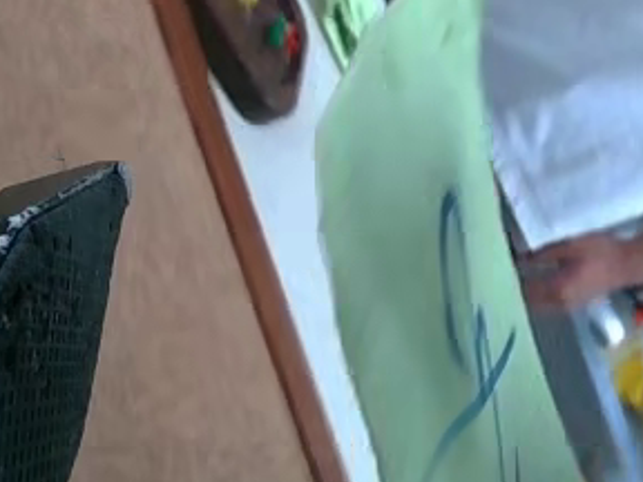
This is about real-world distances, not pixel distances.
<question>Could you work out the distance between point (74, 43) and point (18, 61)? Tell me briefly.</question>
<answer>It's about 26mm.</answer>
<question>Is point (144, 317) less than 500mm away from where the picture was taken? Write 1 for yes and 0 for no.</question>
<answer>1</answer>
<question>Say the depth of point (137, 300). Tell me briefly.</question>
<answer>I'd say 218mm.</answer>
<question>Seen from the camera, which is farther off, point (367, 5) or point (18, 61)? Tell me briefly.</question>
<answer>I'd go with point (367, 5).</answer>
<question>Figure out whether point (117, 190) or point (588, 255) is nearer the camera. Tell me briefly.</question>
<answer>Going with point (117, 190).</answer>
